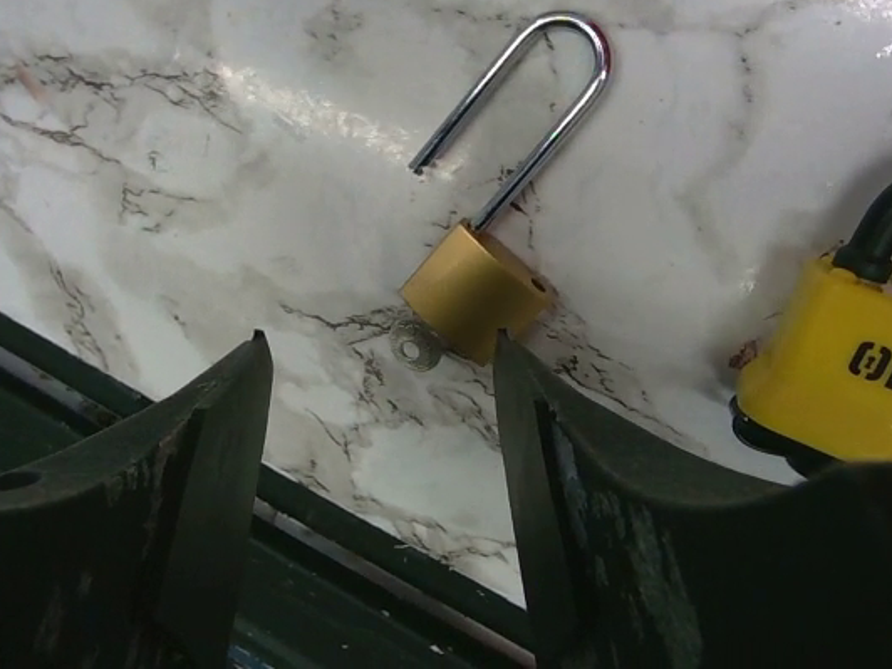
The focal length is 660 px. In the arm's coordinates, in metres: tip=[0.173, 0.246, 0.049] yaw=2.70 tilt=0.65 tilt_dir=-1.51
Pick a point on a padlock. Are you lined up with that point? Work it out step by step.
Padlock: pixel (473, 290)
Spot straight below the gripper: (415, 320)
Gap right in the picture ≈ 0.015 m
Gap up in the picture ≈ 0.010 m
Picture right, in the arm's axes = (cos(yaw), sin(yaw)) = (cos(2.70), sin(2.70)) = (-0.904, 0.427)
Picture up, in the arm's axes = (-sin(yaw), cos(yaw)) = (-0.427, -0.904)
Move = gap right · picture right + gap up · picture up = 0.015 · (-0.904, 0.427) + 0.010 · (-0.427, -0.904) = (-0.018, -0.003) m
Goal = tip + move = (0.173, 0.246) + (-0.018, -0.003) = (0.155, 0.243) m
Length of the move = √((-0.018)² + (-0.003)²) = 0.018 m
Lined up (within 0.02 m)? 0.018 < 0.02, so yes
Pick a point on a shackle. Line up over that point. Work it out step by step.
Shackle: pixel (522, 44)
Spot straight below the gripper: (415, 320)
Gap right in the picture ≈ 0.024 m
Gap up in the picture ≈ 0.067 m
Picture right, in the arm's axes = (cos(yaw), sin(yaw)) = (cos(2.70), sin(2.70)) = (-0.904, 0.427)
Picture up, in the arm's axes = (-sin(yaw), cos(yaw)) = (-0.427, -0.904)
Move = gap right · picture right + gap up · picture up = 0.024 · (-0.904, 0.427) + 0.067 · (-0.427, -0.904) = (-0.050, -0.050) m
Goal = tip + move = (0.173, 0.246) + (-0.050, -0.050) = (0.123, 0.196) m
Length of the move = √((-0.050)² + (-0.050)²) = 0.071 m
Lined up to begin with (within 0.02 m)? 0.071 ≥ 0.02, so no
